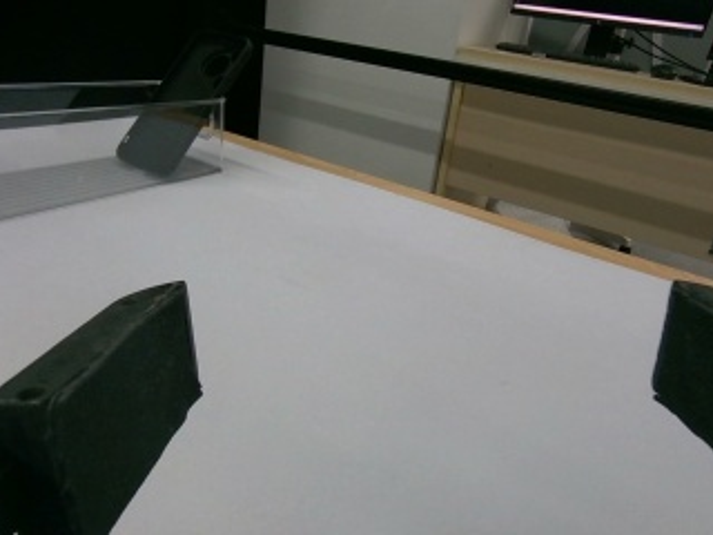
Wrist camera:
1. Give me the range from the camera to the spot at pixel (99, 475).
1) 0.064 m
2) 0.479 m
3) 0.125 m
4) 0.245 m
1
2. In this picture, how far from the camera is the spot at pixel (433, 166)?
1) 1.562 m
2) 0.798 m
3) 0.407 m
1
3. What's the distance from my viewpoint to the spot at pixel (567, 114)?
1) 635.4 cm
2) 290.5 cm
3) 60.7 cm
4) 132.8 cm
4
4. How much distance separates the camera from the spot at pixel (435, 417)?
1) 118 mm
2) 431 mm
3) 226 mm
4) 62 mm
3
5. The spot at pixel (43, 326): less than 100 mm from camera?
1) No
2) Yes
1
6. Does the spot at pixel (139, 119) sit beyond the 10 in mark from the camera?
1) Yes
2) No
1
